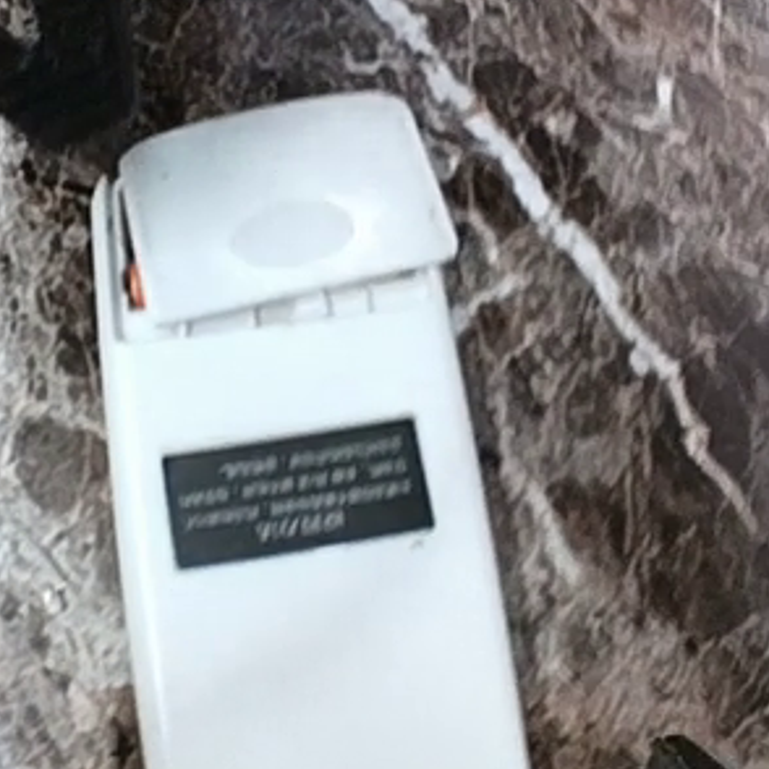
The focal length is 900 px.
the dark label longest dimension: 0.036 meters
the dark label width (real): 0.016 meters
